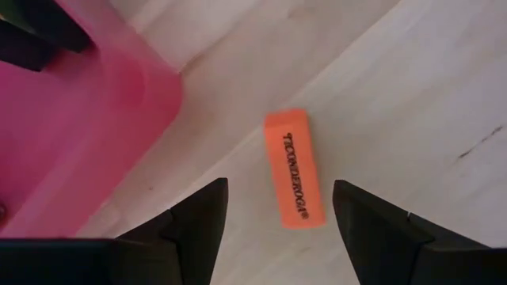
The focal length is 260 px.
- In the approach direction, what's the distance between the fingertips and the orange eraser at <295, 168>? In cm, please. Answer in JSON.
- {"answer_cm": 1.9}
